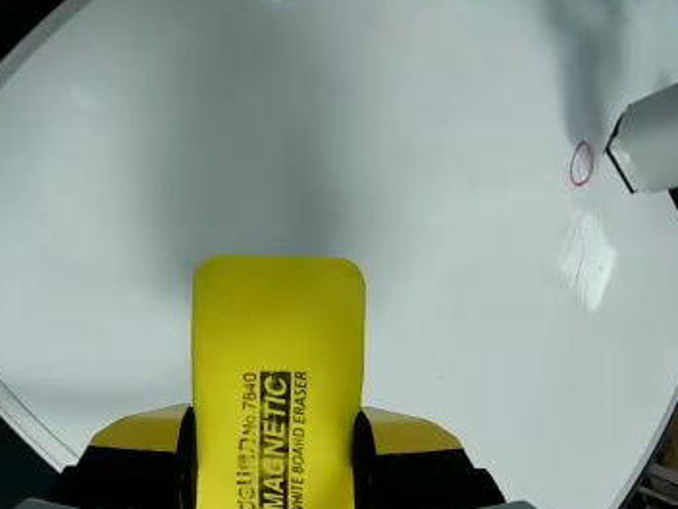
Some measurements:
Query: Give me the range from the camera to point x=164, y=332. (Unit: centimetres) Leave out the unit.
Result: 17.7
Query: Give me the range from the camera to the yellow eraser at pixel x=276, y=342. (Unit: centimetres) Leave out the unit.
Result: 10.0
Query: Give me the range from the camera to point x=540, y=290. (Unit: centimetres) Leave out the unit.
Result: 23.3
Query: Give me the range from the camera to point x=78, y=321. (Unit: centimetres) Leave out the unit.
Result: 16.6
